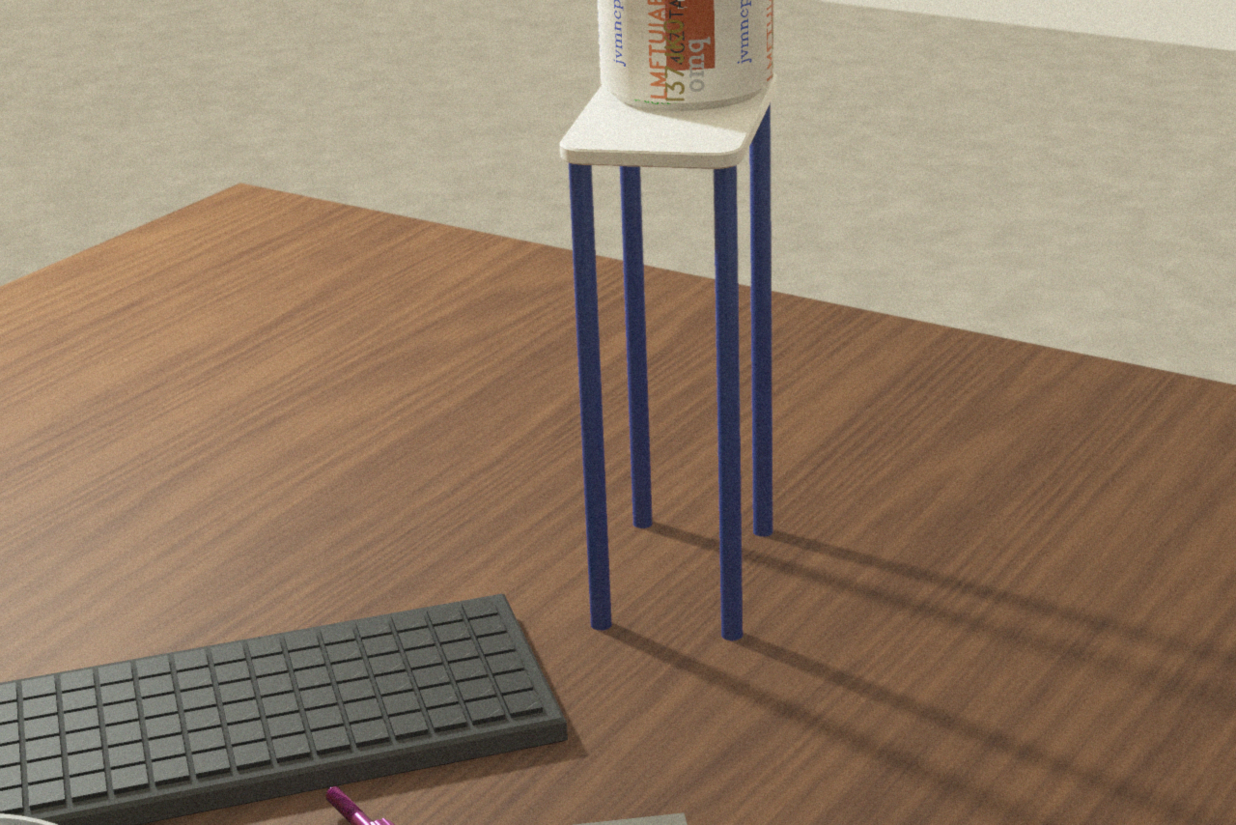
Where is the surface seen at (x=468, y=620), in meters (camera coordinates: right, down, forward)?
(-0.079, 0.110, 1.096)

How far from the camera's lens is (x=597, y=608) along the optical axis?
43.51 inches

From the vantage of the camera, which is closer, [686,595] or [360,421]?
[686,595]

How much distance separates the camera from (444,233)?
167.0cm

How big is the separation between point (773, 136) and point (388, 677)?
3567mm

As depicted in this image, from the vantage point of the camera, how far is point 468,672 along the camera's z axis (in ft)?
3.43

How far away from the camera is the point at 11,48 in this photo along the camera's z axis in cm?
539.8

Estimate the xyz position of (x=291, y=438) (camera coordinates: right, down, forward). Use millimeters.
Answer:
(-210, 16, 1338)

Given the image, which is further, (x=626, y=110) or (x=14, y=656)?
(x=14, y=656)

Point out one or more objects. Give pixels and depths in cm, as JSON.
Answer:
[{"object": "bolt", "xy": [351, 809], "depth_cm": 95.3}]

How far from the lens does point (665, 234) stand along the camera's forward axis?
3.99m

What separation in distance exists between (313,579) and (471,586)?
9.1cm

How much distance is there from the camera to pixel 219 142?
15.135 feet

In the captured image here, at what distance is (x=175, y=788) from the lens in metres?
0.97

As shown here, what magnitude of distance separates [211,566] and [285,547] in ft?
0.14

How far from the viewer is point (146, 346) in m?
1.48

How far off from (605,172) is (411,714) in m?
3.38

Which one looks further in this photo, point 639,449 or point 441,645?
point 639,449
